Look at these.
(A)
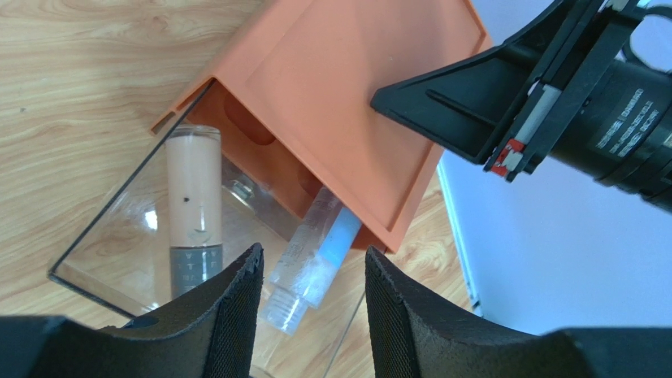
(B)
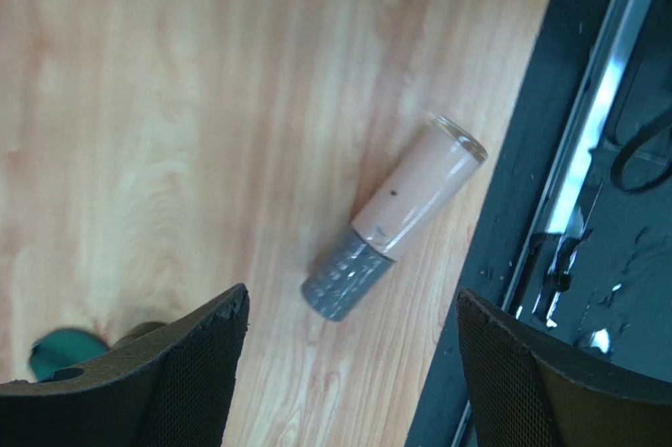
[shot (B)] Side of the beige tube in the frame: right.
